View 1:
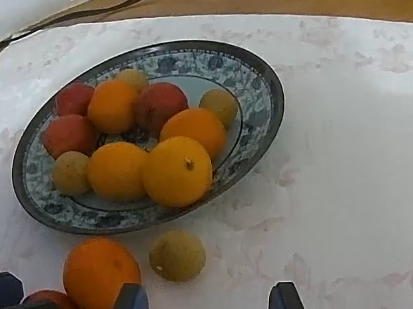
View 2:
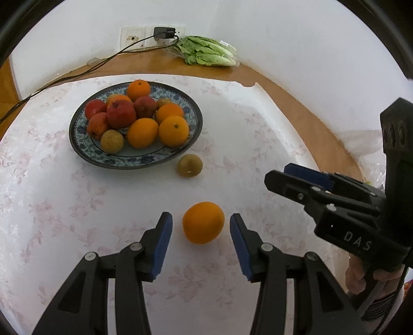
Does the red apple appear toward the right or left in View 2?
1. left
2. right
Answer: 1
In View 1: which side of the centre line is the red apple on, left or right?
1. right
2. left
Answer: 2
